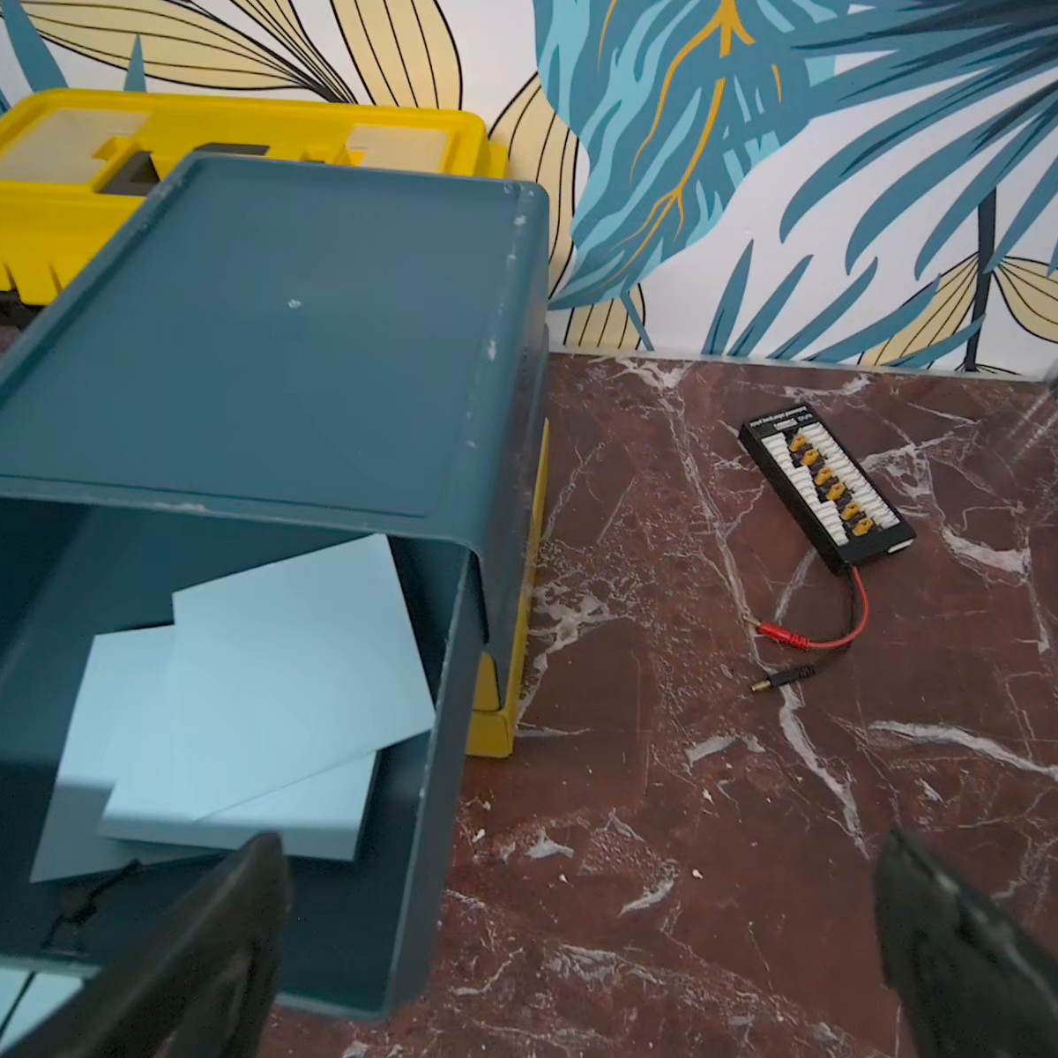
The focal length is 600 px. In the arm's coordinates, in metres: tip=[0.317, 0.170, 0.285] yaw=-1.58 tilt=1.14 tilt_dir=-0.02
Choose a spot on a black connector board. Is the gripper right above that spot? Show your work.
Black connector board: pixel (829, 499)
Going straight down, the gripper lands at: (564, 981)
Gap right in the image ≈ 0.201 m
Gap up in the image ≈ 0.288 m
Image right, in the arm's axes = (cos(yaw), sin(yaw)) = (cos(-1.58), sin(-1.58)) = (-0.009, -1.000)
Image up, in the arm's axes = (-sin(yaw), cos(yaw)) = (1.000, -0.009)
Move = gap right × image right + gap up × image up = 0.201 × (-0.009, -1.000) + 0.288 × (1.000, -0.009) = (0.286, -0.204) m
Goal = tip + move = (0.317, 0.170) + (0.286, -0.204) = (0.603, -0.034) m
Length of the move = √(0.286² + (-0.204)²) = 0.351 m
Lined up (within 0.02 m)? 0.351 ≥ 0.02, so no
